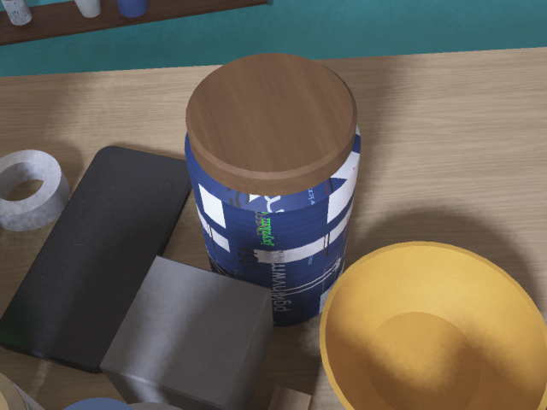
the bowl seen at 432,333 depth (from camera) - 13 inches
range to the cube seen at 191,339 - 11 inches
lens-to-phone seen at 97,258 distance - 14 inches
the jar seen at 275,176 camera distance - 9 inches
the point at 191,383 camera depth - 10 inches
